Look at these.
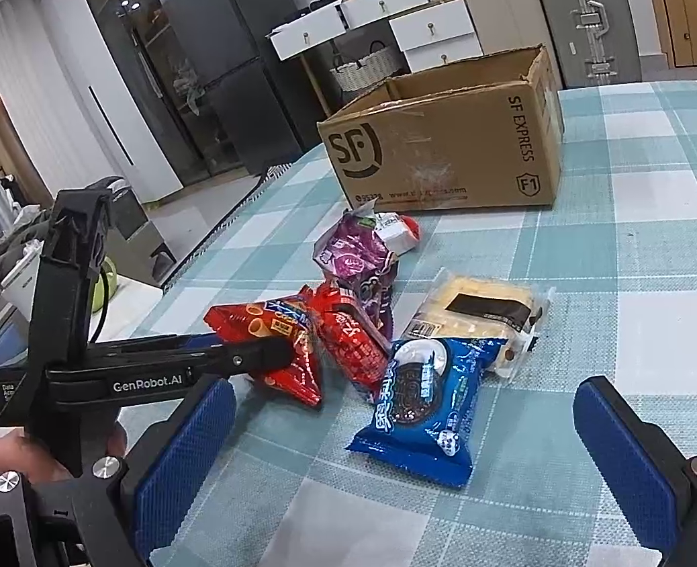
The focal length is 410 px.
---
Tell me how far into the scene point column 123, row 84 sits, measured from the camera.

277.5 cm

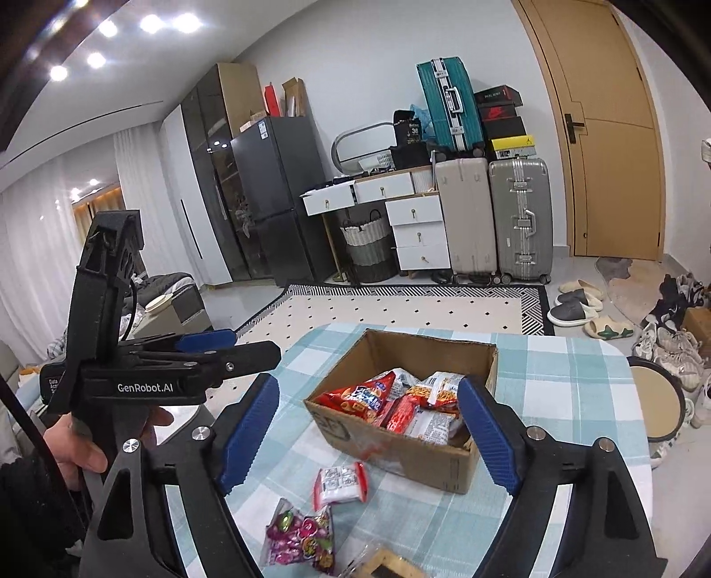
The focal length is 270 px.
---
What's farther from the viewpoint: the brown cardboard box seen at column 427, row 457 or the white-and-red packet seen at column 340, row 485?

the white-and-red packet

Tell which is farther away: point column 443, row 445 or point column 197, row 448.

point column 443, row 445

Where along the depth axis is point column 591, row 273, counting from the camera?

150.5 cm

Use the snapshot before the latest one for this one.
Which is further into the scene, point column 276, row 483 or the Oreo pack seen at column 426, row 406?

point column 276, row 483

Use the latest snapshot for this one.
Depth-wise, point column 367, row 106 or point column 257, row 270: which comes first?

point column 367, row 106

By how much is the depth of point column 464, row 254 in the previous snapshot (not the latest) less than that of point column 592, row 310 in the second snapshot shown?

81.3 cm

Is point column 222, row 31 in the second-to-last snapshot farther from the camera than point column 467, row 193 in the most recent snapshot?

yes

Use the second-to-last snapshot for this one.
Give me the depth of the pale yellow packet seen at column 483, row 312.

24.5 cm

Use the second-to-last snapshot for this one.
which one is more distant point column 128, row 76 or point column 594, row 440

point column 128, row 76

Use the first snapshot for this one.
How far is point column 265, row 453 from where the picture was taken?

25.7 cm

